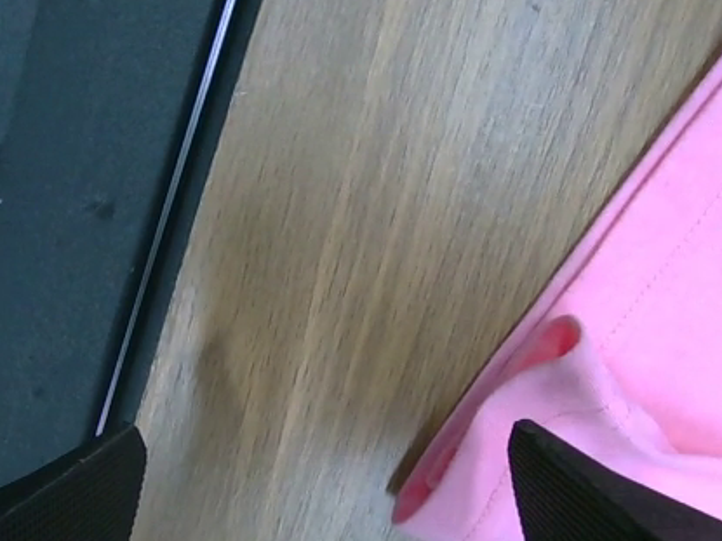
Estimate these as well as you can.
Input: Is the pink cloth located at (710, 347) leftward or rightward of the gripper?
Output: Looks like right.
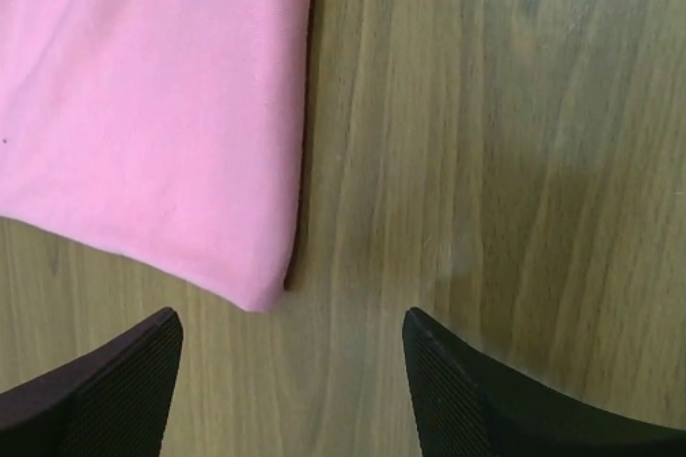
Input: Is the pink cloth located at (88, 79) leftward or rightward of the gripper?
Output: Looks like left.
